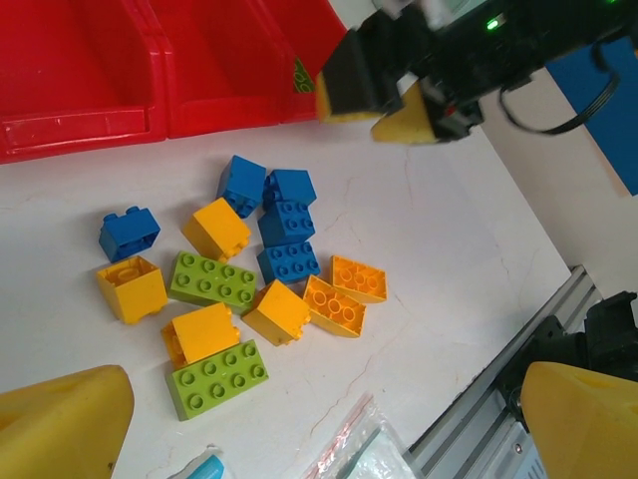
Question: Ranking the objects by how close they appear to the image's bottom edge, closest first, does the blue brick seen at column 130, row 234 rank above the green lego seen at column 211, row 381?
Answer: no

Question: Using the usual image convention with the origin at the top-left corner, which has a smaller row index: the green lego seen at column 211, row 381 or the blue brick seen at column 130, row 234?
Answer: the blue brick

